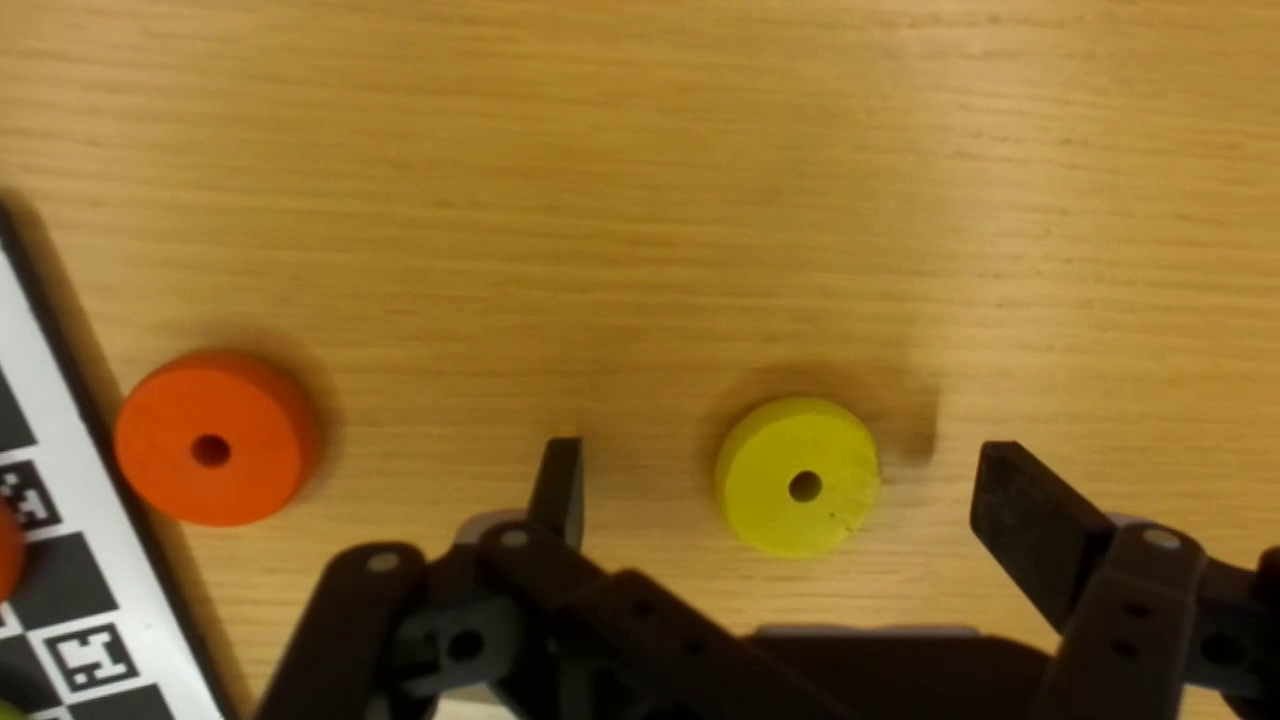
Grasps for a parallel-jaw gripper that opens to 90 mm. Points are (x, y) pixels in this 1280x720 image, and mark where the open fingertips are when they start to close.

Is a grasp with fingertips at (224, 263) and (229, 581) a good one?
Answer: Yes

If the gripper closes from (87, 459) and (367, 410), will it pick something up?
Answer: No

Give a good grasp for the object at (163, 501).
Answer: [[107, 333], [335, 525]]

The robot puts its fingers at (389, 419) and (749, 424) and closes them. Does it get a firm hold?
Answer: No

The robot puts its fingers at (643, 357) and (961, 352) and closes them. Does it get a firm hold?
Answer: No

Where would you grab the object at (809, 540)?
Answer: [[678, 528], [906, 403]]

